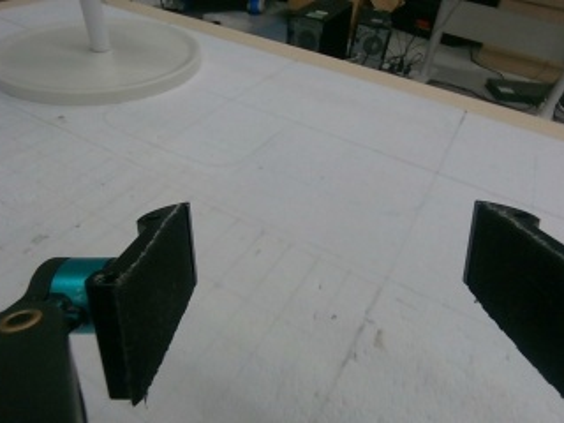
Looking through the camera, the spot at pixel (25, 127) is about 31.2cm away.
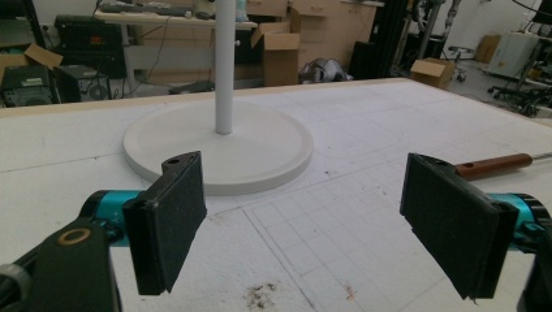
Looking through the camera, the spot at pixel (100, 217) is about 7.4cm away.
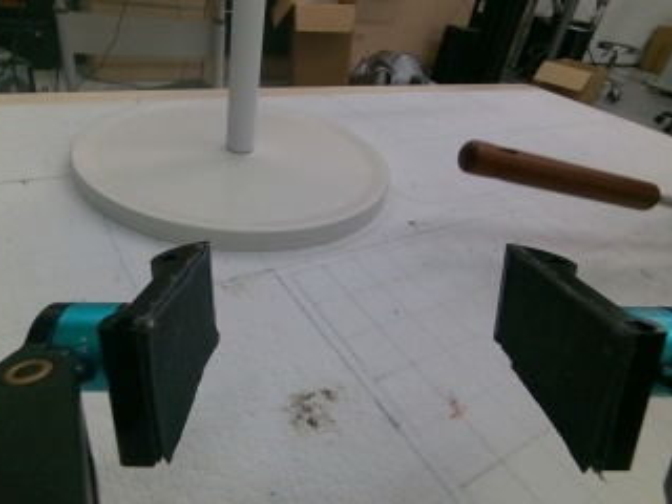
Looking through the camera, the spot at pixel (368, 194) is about 29.3cm away.
